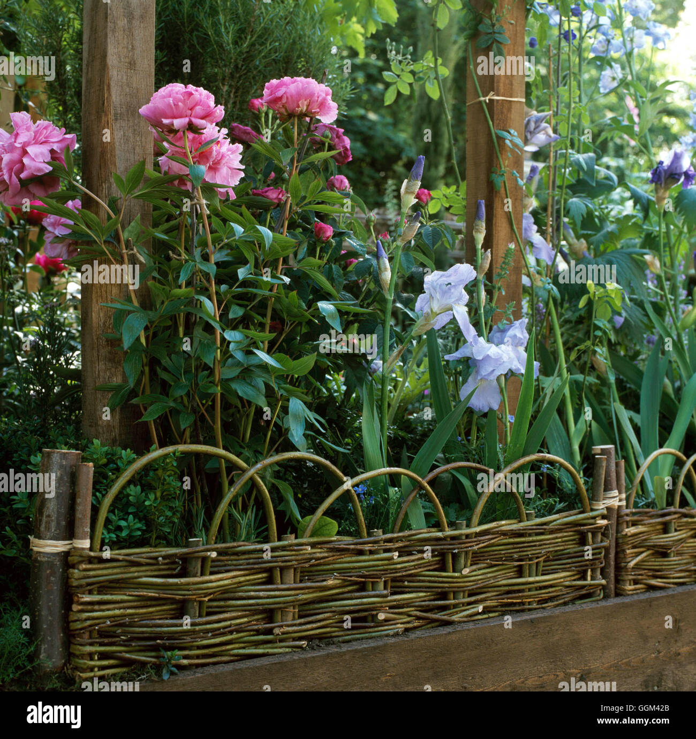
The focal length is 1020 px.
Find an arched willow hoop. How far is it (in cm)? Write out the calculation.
Location: (183, 450)
Endpoints: (106, 493), (259, 478)
Size in pixels = sqrt((259 - 106)**2 + (493 - 478)**2) = 154 px
Actual size ~ 22.5 cm
Depth = focal length * actual size / size in pixels = 1020 * 22.5 / 154 = 149.0 cm
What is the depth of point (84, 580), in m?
1.482
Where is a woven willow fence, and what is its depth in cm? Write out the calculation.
Location: (323, 574)
Endpoints: (72, 607), (608, 541)
Size in pixels = sqrt((608 - 72)**2 + (607 - 541)**2) = 540 px
Actual size ~ 86.7 cm
Depth = focal length * actual size / size in pixels = 1020 * 86.7 / 540 = 163.8 cm
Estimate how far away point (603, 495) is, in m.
1.939
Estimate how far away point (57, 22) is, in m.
2.236
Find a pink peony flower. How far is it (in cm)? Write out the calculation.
Location: (209, 159)
Endpoints: (168, 148), (242, 168)
Size in pixels = sqrt((242 - 168)**2 + (168 - 148)**2) = 77 px
Actual size ~ 12.2 cm
Depth = focal length * actual size / size in pixels = 1020 * 12.2 / 77 = 161.6 cm
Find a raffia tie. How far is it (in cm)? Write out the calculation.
Location: (56, 545)
Endpoints: (29, 545), (89, 545)
Size in pixels = 89 - 29 = 60 px
Actual size ~ 8.7 cm
Depth = focal length * actual size / size in pixels = 1020 * 8.7 / 60 = 147.9 cm
